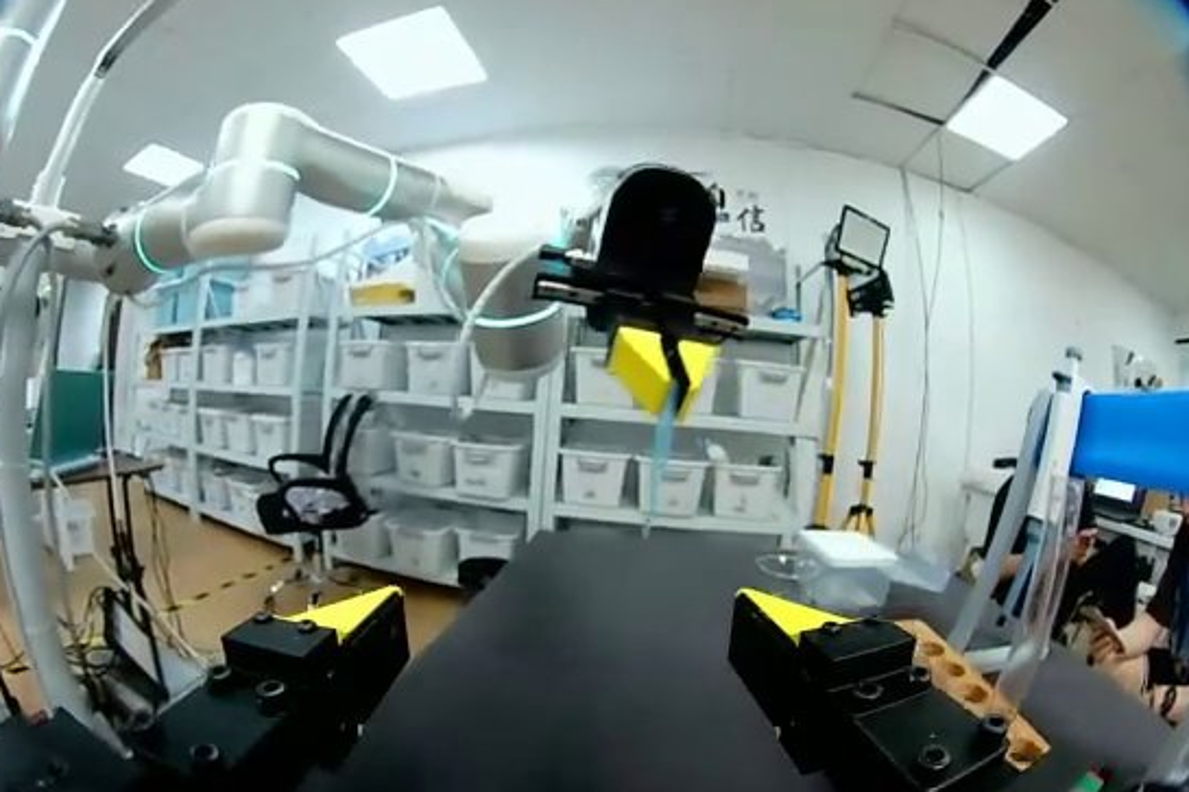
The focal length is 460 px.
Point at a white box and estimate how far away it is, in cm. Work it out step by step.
Pixel: (487, 468)
Endpoints: (457, 470), (522, 470)
Span in pixels = 522 - 457 = 65 px
True span ≈ 28.4 cm
Distance = focal length × true span / span in pixels = 460 × 28.4 / 65 = 201.0 cm
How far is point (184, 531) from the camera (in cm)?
218.3
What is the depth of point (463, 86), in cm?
193.2
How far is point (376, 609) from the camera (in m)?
0.093
